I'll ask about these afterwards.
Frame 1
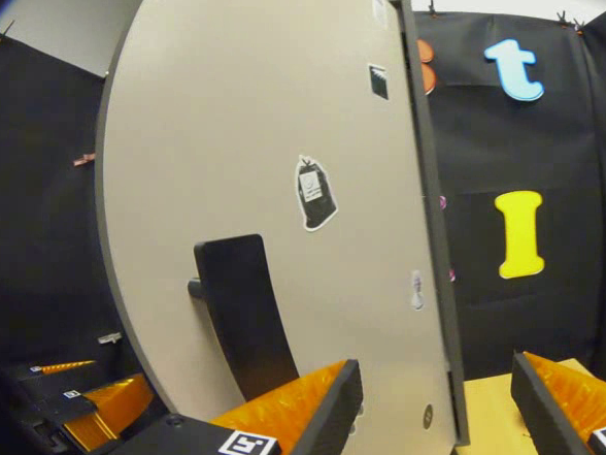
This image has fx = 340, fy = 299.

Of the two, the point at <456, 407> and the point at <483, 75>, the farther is the point at <483, 75>.
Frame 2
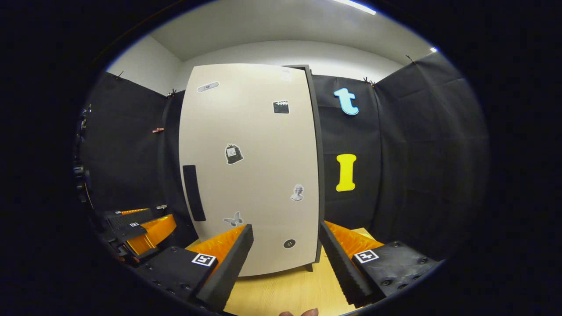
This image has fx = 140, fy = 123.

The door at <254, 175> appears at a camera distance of 32 centimeters.
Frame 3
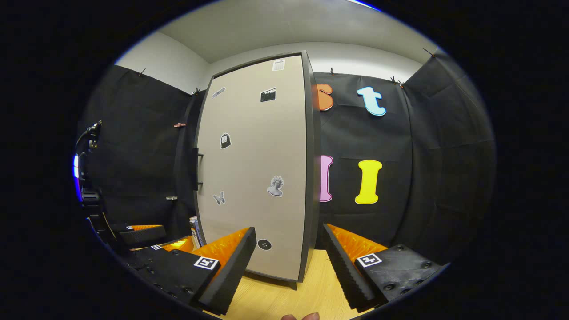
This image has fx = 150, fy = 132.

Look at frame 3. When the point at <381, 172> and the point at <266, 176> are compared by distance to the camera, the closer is the point at <266, 176>.
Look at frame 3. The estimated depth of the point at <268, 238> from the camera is 31 centimeters.
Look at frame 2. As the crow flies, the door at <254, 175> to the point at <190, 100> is 26 centimeters.
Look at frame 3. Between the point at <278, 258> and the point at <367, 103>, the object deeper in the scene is the point at <367, 103>.
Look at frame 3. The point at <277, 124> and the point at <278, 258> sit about 38 centimeters from each other.
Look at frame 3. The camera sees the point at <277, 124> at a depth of 31 centimeters.
